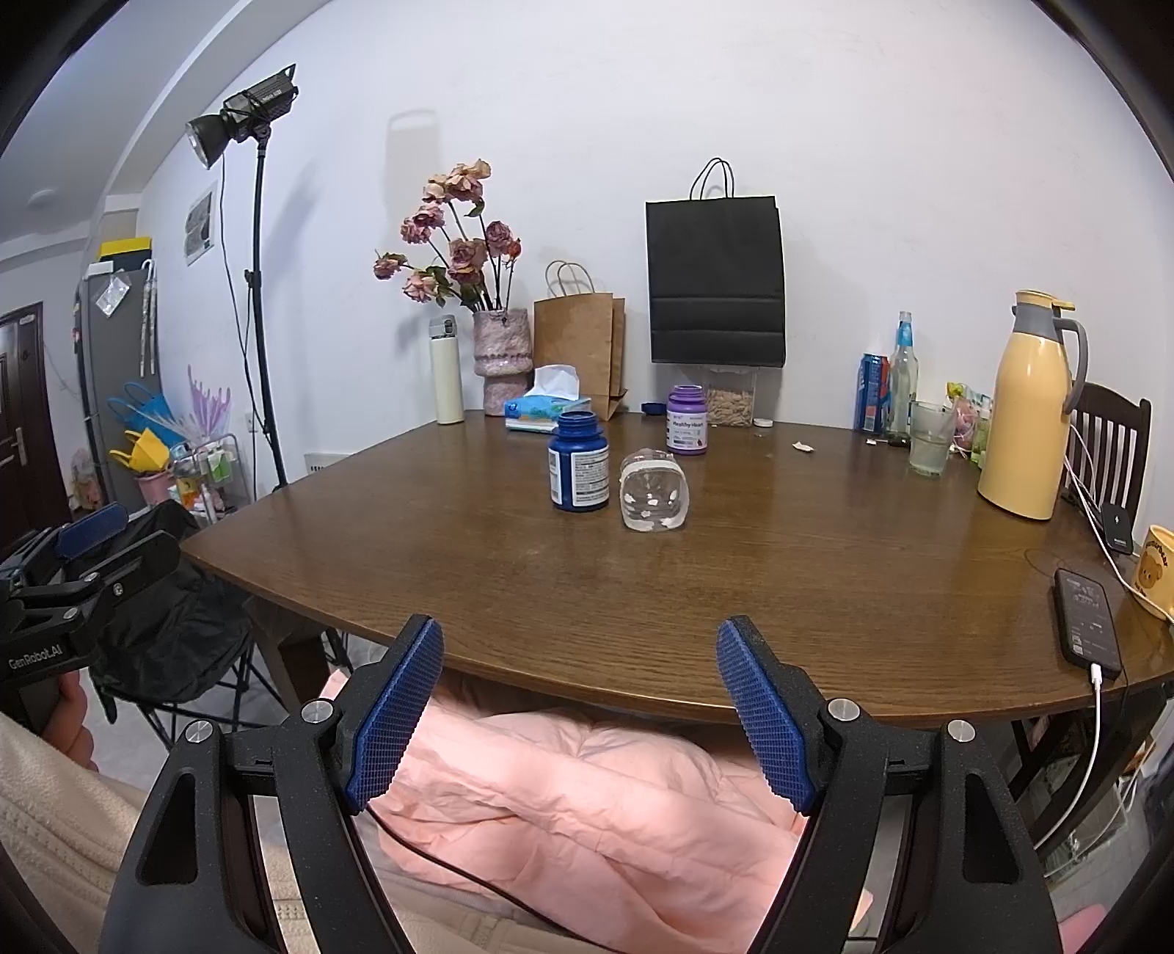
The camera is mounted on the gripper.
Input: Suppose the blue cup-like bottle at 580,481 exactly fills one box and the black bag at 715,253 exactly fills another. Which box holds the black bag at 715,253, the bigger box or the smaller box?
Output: the bigger box
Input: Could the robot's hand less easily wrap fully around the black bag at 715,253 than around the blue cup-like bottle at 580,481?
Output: yes
